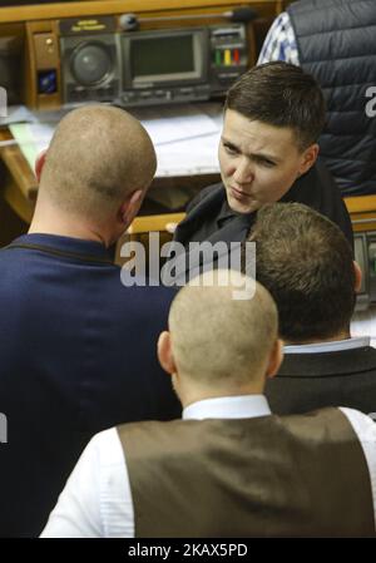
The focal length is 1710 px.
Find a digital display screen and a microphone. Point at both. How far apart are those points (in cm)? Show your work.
Digital display screen: pixel (162, 55), depth ≈ 433.2 cm
Microphone: pixel (227, 15), depth ≈ 433.0 cm
Gap across the image ≈ 19.4 cm
Depth gap = 433.2 - 433.0 = 0.2 cm
Total distance = √(gap across the image² + depth gap²) = √(19.4² + 0.2²) = 19.4 cm
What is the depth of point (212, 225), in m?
3.323
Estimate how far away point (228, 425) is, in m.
2.434
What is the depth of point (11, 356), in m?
2.686
